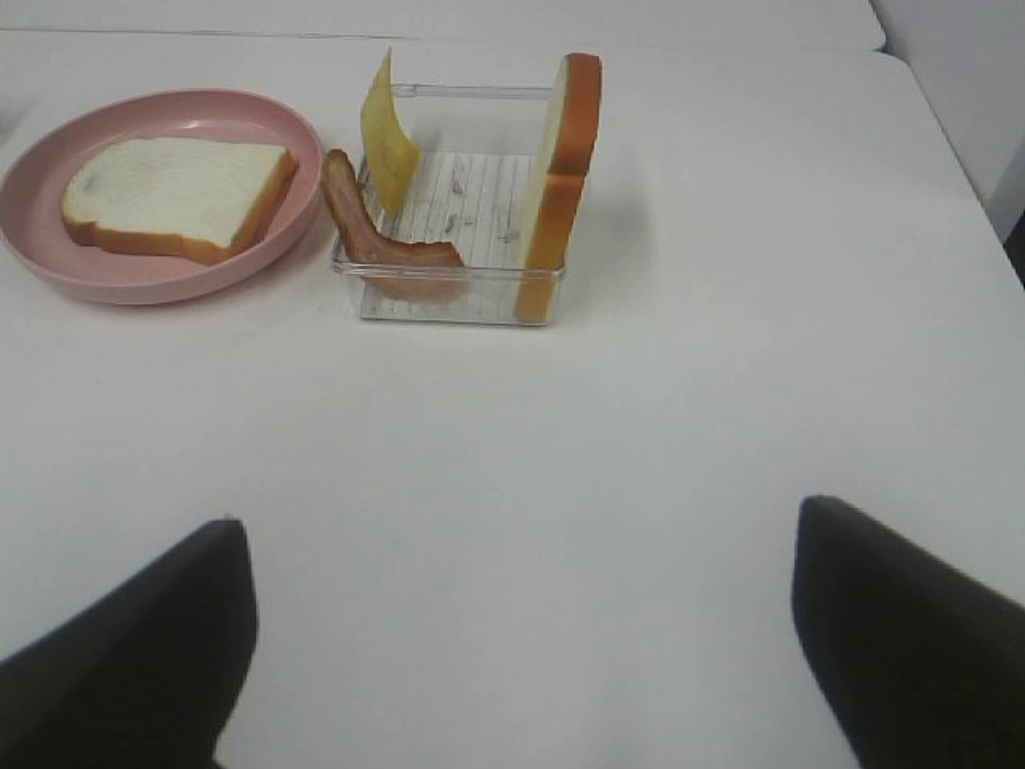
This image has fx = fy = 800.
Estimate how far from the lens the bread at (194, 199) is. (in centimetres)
Approx. 51.4 cm.
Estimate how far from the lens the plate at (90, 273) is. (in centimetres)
Approx. 50.1 cm.
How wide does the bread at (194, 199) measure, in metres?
Approx. 0.132 m.
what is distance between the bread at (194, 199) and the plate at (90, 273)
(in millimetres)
Approx. 77 mm.
